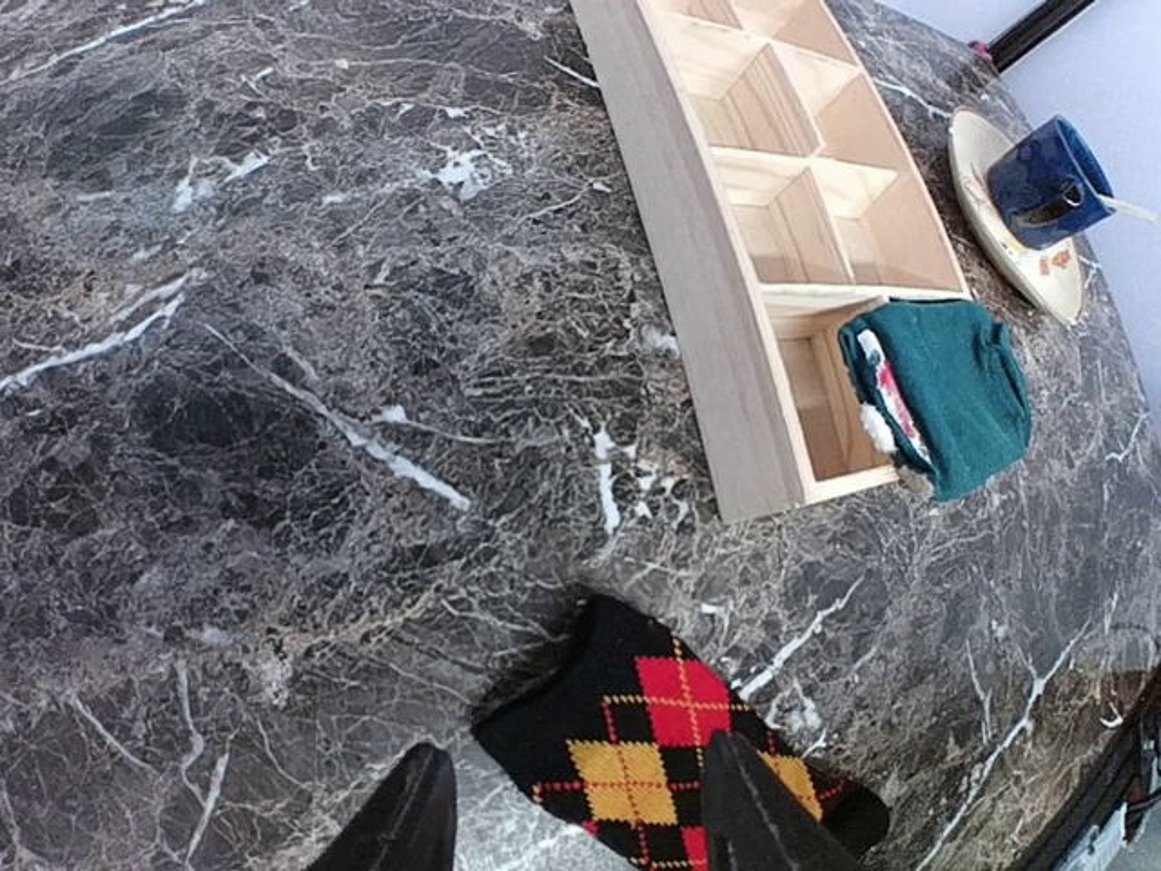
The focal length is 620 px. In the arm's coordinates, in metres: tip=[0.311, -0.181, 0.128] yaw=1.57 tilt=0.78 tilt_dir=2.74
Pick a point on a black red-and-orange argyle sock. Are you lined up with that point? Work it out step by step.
Black red-and-orange argyle sock: at (606, 743)
Spot straight below the gripper: (450, 686)
Error right in the image ≈ 0.053 m
Error up in the image ≈ -0.022 m
Image right, in the arm's axes = (cos(yaw), sin(yaw)) = (cos(1.57), sin(1.57)) = (0.001, 1.000)
Image up, in the arm's axes = (-sin(yaw), cos(yaw)) = (-1.000, 0.001)
Move = error right · image right + error up · image up = 0.053 · (0.001, 1.000) + (-0.022) · (-1.000, 0.001) = (0.022, 0.053) m
Goal = tip + move = (0.311, -0.181) + (0.022, 0.053) = (0.333, -0.128) m
Distance to move = √(0.022² + 0.053²) = 0.057 m
Lined up (within 0.02 m)? 0.057 ≥ 0.02, so no
